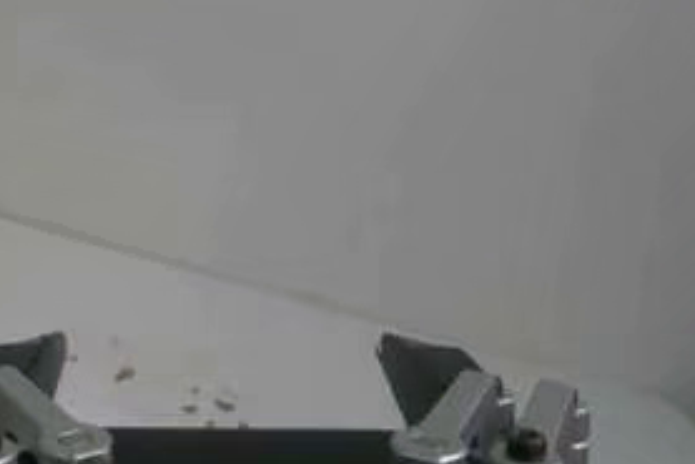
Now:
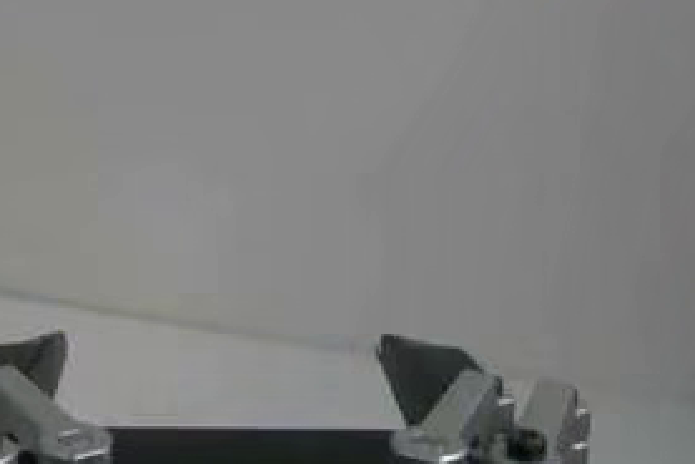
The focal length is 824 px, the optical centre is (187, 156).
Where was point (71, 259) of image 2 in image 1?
[33, 176]
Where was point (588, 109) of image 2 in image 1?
[585, 78]
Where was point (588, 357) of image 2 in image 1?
[548, 334]
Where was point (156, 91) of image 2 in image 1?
[138, 10]
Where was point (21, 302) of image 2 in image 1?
out of view
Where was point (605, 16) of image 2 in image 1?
out of view
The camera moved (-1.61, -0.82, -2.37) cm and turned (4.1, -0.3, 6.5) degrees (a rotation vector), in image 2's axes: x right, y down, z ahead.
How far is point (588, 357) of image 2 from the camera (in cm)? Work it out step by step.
Same point in image 1: (548, 334)
Lens distortion: small
With the camera's turn undone = (548, 334) rotated by (-4.1, 0.3, -6.5) degrees = (581, 354)
Shift in x = 581 - 588 = -7 px, too small to triangulate
Depth ≈ 55.1 cm
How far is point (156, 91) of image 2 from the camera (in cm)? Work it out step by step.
Same point in image 1: (138, 10)
Lens distortion: small
With the camera's turn undone = (138, 10) rotated by (-4.1, 0.3, -6.5) degrees = (130, 76)
Shift in x = 130 - 156 = -26 px
Pixels from centre = 130 - 187 = -57 px
Depth = (focal length × move right - pixels from centre × move ahead) / shift = (824 × (-1.61) - (-57) × (-2.37)) / (-26) = (-1326.64 - 135.09) / (-26) = -1461.73 / (-26) = 56.2 cm
